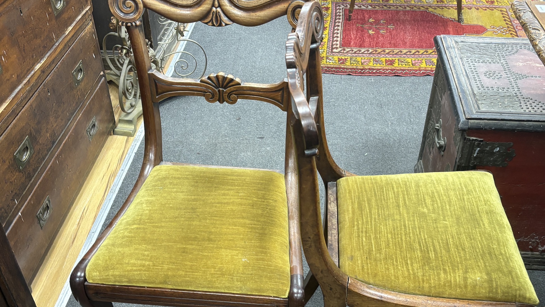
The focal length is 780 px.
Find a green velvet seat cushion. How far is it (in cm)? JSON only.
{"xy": [201, 232], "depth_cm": 172.0}
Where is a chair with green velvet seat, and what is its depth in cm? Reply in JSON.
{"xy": [199, 202], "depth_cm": 179.2}
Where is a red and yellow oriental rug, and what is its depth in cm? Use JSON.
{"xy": [405, 31], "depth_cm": 367.4}
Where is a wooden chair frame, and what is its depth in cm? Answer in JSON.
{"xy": [220, 91], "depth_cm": 182.0}
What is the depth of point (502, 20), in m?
3.775
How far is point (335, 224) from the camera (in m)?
1.797
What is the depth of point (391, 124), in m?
2.932
